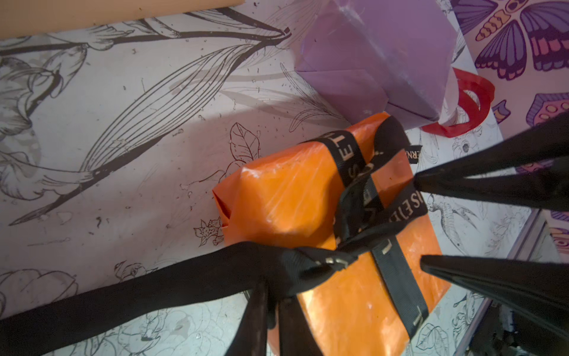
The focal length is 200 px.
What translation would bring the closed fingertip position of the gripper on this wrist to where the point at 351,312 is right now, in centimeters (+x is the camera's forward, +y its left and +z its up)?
(1.2, -4.1, -1.9)

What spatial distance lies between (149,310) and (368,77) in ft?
0.80

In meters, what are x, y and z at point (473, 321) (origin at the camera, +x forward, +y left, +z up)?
(0.286, -0.285, -0.197)

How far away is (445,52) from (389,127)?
0.15 m

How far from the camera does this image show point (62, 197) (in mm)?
128

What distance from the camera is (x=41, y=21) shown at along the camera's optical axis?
127 millimetres

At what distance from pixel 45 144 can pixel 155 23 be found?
11.9 cm

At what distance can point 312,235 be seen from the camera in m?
0.10

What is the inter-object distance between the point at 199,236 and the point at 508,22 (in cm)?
67.4

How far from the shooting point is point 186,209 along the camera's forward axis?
15.7 centimetres

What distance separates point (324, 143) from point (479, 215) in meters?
0.40

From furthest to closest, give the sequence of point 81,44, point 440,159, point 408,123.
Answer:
point 440,159
point 408,123
point 81,44

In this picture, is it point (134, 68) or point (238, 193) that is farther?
point (134, 68)

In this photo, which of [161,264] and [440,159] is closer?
[161,264]

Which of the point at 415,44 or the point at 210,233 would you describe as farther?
the point at 415,44

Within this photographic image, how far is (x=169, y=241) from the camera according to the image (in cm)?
14.9

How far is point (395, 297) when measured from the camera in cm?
12.4

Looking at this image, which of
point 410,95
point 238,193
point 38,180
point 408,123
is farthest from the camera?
point 408,123

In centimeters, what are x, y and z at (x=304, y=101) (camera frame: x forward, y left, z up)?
(22.3, -3.3, 7.7)

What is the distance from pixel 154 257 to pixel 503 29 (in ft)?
2.31

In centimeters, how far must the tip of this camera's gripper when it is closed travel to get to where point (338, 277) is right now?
3.6

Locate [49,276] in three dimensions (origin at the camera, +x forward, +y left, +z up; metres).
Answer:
(0.120, 0.136, -0.058)

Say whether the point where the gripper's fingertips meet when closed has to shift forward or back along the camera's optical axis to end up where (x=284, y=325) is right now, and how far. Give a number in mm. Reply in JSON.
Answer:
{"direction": "back", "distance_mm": 28}

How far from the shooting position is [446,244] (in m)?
0.29

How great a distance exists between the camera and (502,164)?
98 mm

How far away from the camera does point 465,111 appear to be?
1.182ft

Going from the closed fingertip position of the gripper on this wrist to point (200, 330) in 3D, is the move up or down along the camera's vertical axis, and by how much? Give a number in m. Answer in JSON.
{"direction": "down", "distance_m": 0.058}
